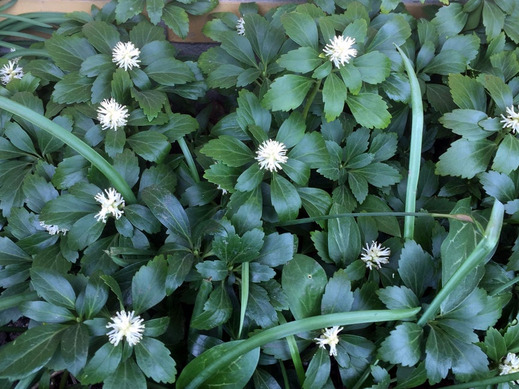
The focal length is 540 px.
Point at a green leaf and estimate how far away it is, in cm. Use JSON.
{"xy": [459, 254], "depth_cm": 35.4}
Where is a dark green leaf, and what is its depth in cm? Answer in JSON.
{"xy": [304, 285], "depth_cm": 36.7}
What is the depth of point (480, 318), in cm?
36.3
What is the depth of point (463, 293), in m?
0.36
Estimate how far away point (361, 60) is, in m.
0.40
